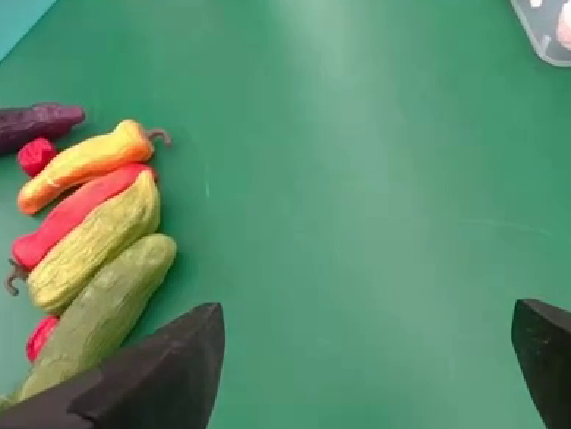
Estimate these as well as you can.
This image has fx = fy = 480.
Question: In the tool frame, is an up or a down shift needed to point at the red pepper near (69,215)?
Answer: Down.

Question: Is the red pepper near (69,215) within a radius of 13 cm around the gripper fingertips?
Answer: No.

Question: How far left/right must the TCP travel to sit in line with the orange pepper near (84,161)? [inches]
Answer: Left by 7.9 in.

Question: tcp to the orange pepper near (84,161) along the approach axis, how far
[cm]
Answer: 28.7 cm.

